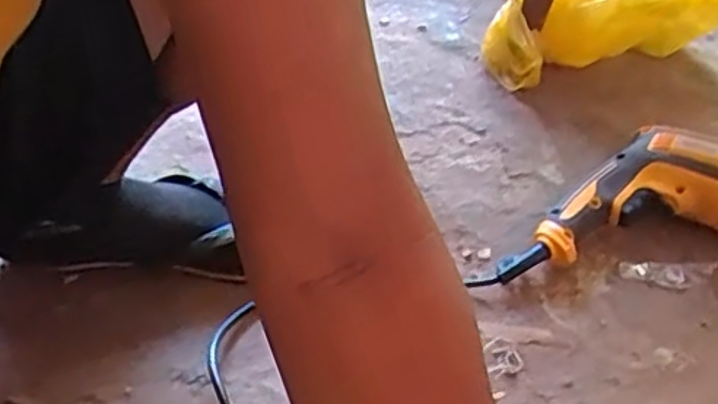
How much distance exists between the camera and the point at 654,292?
2.222 feet

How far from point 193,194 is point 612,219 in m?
0.352

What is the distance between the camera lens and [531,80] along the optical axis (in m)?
0.860

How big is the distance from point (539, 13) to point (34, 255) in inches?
21.30

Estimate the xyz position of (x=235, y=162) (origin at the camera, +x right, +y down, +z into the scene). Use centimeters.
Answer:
(-5.0, -1.6, 35.0)

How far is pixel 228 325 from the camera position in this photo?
2.050 feet

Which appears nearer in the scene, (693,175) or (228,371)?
(228,371)

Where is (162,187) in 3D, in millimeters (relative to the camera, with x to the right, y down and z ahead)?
(-155, -11, 680)

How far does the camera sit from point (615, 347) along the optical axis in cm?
64.3

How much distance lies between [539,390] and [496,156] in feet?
0.876

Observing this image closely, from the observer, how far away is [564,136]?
32.21 inches

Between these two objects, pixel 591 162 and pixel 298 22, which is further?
pixel 591 162

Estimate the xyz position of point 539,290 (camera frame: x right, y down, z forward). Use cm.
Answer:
(14.9, 7.3, 67.1)

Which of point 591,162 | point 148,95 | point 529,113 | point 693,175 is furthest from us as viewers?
point 529,113

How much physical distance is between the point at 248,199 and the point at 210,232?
314mm

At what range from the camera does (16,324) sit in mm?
650

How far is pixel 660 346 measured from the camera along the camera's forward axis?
63.8 centimetres

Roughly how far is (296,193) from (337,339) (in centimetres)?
6.4

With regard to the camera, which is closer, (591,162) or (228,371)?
(228,371)

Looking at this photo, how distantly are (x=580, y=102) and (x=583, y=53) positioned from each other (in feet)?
0.181

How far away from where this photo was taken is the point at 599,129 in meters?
0.799

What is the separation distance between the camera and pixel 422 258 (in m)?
0.343

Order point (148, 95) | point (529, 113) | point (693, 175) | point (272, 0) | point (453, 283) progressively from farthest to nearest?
point (529, 113)
point (693, 175)
point (148, 95)
point (453, 283)
point (272, 0)
